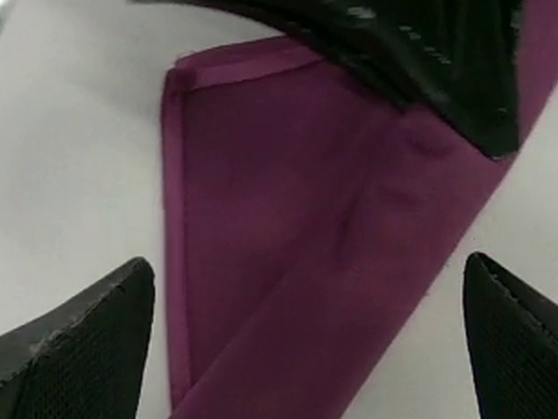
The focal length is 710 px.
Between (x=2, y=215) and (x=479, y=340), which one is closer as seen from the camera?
(x=479, y=340)

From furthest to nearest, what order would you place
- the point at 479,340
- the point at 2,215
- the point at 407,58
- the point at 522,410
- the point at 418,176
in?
the point at 2,215, the point at 418,176, the point at 407,58, the point at 479,340, the point at 522,410

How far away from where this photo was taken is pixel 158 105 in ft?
0.910

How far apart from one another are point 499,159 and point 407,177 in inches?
1.18

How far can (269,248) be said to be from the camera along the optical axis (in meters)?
0.241

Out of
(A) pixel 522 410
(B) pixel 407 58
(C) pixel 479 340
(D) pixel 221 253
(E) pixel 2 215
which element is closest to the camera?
(A) pixel 522 410

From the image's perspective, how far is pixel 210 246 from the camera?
24.7 cm

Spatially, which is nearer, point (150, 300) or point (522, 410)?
point (522, 410)

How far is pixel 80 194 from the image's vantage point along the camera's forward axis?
270 mm

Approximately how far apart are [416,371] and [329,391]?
1.31 inches

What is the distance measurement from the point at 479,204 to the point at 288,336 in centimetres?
7.2

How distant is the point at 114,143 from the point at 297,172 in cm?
7.5

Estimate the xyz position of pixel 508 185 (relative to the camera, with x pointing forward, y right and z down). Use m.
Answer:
(0.232, 0.076, -0.008)

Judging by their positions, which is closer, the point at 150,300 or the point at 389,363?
the point at 150,300

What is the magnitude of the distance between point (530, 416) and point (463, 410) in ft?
0.360

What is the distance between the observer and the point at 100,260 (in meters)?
0.256

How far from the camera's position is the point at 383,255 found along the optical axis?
20.4 centimetres

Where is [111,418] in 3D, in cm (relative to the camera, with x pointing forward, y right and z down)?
(12.1, -2.8, 3.5)

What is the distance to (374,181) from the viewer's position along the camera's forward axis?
0.216m

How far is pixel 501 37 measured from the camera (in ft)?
0.655

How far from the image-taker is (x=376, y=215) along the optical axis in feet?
0.680

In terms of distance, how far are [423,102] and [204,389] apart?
102mm

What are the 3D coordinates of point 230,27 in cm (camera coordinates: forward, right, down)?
(28.5, -1.9, -7.3)
